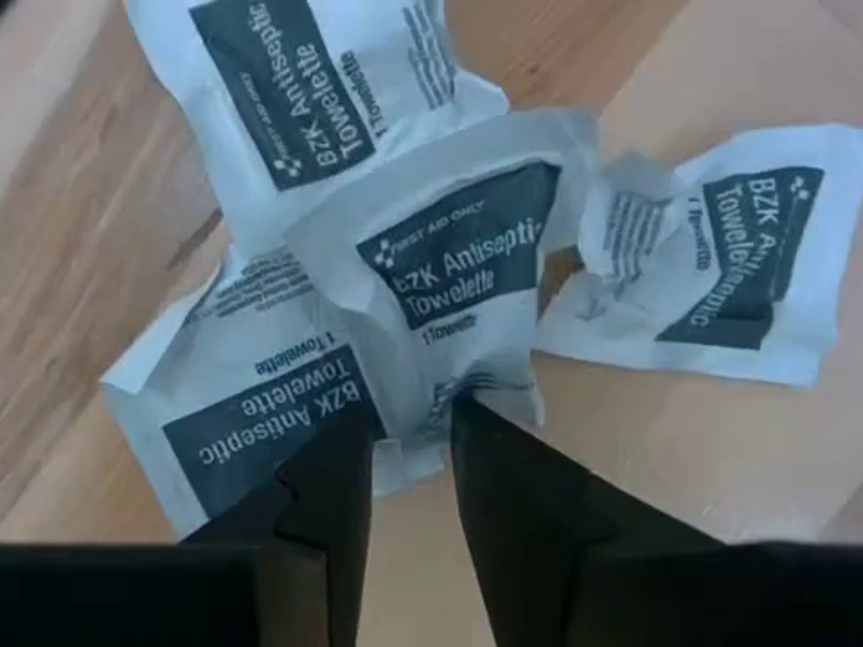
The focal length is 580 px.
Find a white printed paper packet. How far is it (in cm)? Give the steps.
Position in the image: (236, 374)
Edge pixels: (129, 438), (337, 323)
Size in the image = sqrt((337 - 129)^2 + (438 - 323)^2) = 238 px
Physical size ≈ 4.4 cm
Depth = focal length * physical size / size in the image = 580 * 4.4 / 238 = 10.7 cm
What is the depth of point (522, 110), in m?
0.104
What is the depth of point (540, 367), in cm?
11.0
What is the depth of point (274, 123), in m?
0.099
